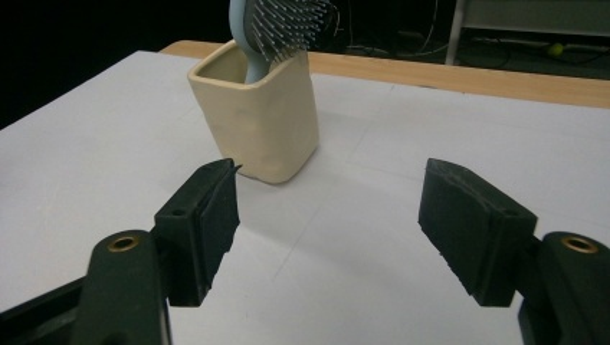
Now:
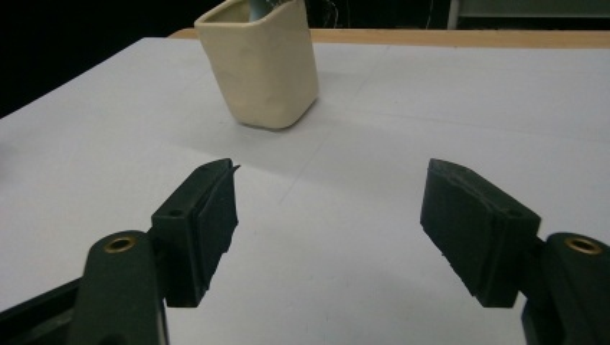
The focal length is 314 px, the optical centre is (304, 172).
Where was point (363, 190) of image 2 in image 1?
[364, 270]
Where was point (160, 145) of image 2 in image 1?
[149, 191]
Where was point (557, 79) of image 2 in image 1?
[570, 143]
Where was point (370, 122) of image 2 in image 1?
[373, 182]
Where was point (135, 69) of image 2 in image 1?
[127, 90]
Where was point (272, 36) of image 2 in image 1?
[272, 98]
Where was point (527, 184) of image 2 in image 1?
hidden
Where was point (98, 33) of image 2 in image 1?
[91, 37]
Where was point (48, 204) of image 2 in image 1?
[25, 258]
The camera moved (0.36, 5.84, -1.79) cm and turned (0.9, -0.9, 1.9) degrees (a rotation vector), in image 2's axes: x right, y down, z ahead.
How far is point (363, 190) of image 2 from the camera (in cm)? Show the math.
Match in image 1: (364, 270)
Lens distortion: small
Corrected for the turn = (364, 270) rotated by (-0.9, 0.9, -1.9) degrees = (373, 274)
Disparity in y = 274 − 190 = 84 px
Pixels from centre = 274 − 172 = 102 px
Depth = (focal length × move down − pixels from centre × move ahead) ÷ disparity = (314 × 5.84 − 102 × (-1.79)) ÷ 84 = (1833.76 − (-182.58)) ÷ 84 = 2016.34 ÷ 84 = 24.0 cm
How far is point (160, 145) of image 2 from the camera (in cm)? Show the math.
Match in image 1: (149, 191)
Lens distortion: small
Corrected for the turn = (149, 191) rotated by (-0.9, 0.9, -1.9) degrees = (156, 201)
Disparity in y = 201 − 145 = 56 px
Pixels from centre = 201 − 172 = 29 px
Depth = (focal length × move down − pixels from centre × move ahead) ÷ disparity = (314 × 5.84 − 29 × (-1.79)) ÷ 56 = (1833.76 − (-51.91)) ÷ 56 = 1885.67 ÷ 56 = 33.7 cm
